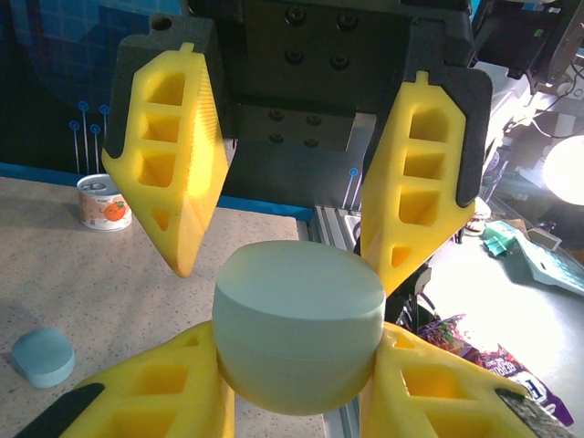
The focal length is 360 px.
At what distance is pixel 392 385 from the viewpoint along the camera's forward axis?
6.2 cm

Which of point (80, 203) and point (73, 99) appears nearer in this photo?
point (80, 203)

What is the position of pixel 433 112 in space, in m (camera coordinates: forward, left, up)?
(0.101, -0.040, 0.030)

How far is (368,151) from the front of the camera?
142 mm

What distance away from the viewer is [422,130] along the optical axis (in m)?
0.107

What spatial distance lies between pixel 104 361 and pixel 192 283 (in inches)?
5.82

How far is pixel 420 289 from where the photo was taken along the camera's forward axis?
0.429m

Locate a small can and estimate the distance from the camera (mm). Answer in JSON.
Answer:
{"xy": [102, 201], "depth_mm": 512}

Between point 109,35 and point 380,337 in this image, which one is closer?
point 380,337

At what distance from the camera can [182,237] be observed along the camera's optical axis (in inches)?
4.02

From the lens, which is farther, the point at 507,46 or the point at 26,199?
the point at 26,199

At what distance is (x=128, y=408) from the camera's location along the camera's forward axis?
0.057m

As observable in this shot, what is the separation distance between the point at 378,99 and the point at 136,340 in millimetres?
369

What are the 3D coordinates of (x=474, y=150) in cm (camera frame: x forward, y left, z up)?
(9.7, -5.0, 1.9)

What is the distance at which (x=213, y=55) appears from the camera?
0.112m

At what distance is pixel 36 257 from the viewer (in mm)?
464

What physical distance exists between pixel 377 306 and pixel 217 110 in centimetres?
8.8

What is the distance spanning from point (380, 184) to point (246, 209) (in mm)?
623

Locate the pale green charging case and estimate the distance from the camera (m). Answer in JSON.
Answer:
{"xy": [297, 302], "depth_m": 0.069}
